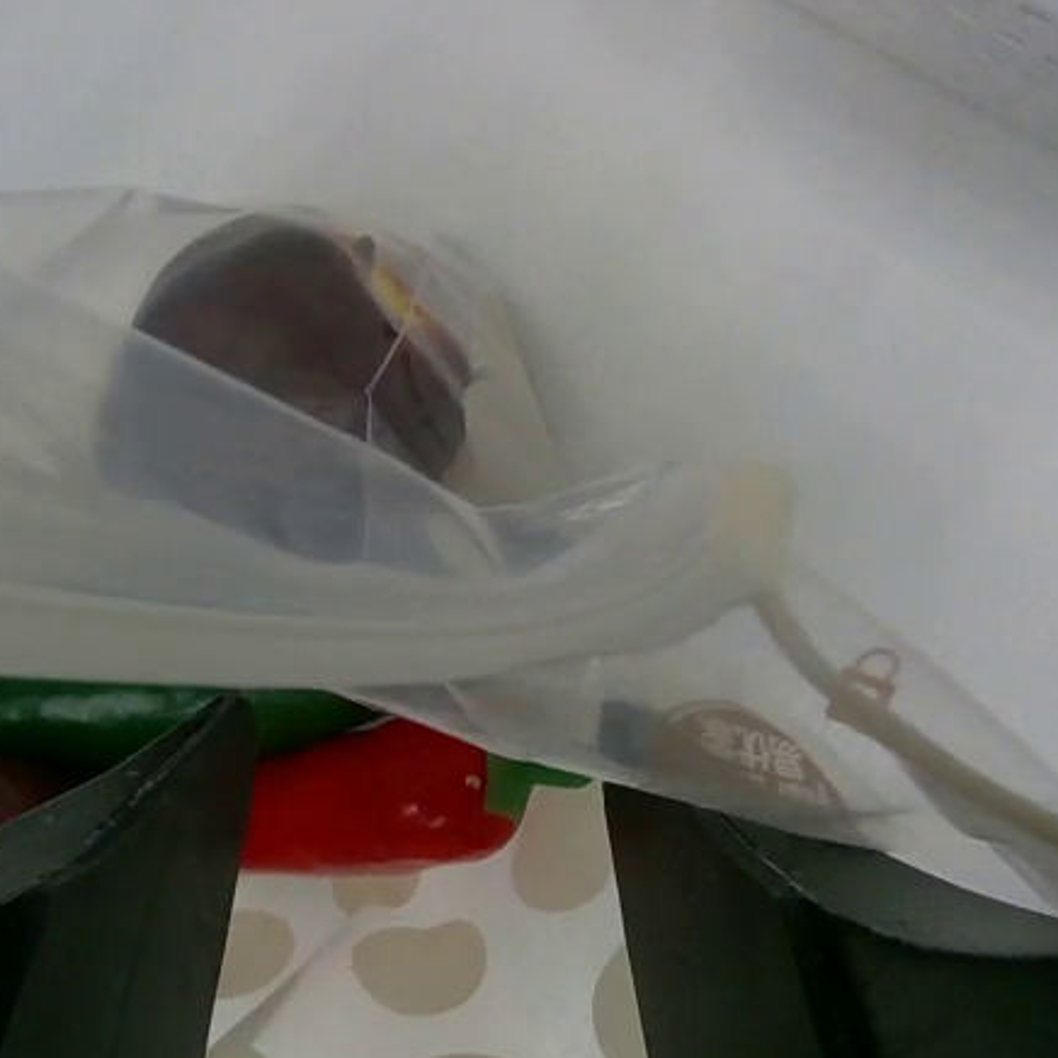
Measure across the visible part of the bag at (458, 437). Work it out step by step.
Physical span ≈ 11.1 cm
Opposite edges: (406, 714), (488, 285)
Span in the image = sqrt((488 - 406)^2 + (714 - 285)^2) = 437 px
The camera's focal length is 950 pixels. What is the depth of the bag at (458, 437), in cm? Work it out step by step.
Depth = focal length * physical span / span in the image = 950 * 11.1 / 437 = 24.1 cm
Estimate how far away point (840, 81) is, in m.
0.23
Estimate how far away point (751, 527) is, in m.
0.24
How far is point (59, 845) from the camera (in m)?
0.09
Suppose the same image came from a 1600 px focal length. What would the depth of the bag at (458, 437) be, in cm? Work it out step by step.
Depth = focal length * physical span / span in the image = 1600 * 11.1 / 437 = 40.6 cm
